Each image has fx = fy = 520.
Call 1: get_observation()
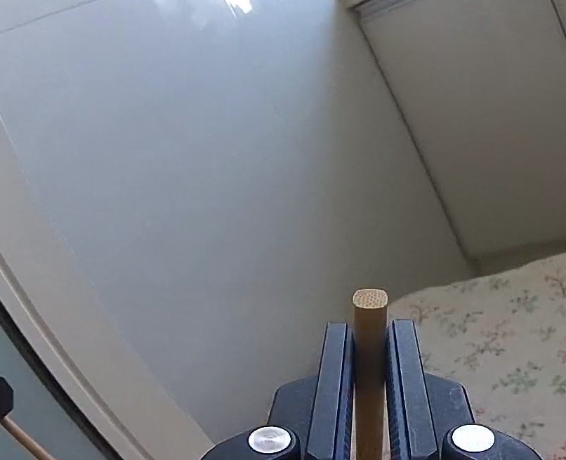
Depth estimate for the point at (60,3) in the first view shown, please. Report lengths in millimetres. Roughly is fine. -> 546
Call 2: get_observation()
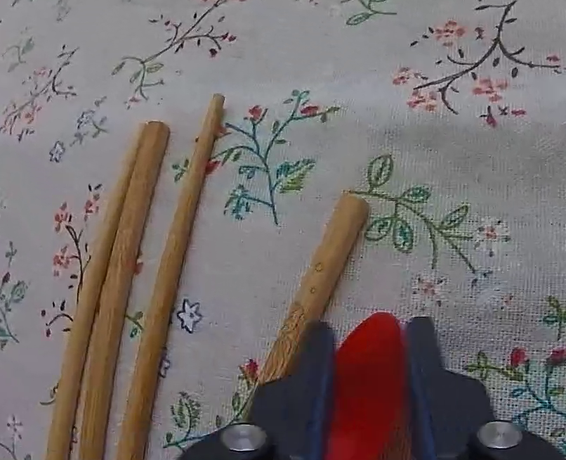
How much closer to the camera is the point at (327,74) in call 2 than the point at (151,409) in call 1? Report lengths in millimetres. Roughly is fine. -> 262
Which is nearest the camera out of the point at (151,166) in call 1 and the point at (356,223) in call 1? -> point at (151,166) in call 1
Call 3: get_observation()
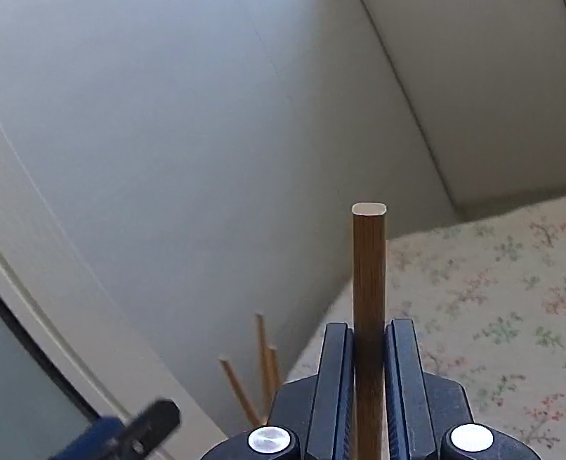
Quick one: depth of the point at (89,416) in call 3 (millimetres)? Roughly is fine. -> 408
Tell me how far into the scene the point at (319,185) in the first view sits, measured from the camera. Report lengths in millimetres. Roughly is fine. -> 849
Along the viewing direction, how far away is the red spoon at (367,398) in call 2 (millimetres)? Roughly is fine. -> 99
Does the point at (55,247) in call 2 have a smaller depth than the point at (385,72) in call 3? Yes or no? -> yes
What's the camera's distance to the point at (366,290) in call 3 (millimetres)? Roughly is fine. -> 97
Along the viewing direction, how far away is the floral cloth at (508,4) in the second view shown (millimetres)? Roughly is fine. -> 145
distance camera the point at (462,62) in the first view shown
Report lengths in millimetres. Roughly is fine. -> 949
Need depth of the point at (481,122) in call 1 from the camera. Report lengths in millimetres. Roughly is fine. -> 995
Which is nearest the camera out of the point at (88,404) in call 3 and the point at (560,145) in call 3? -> point at (88,404) in call 3
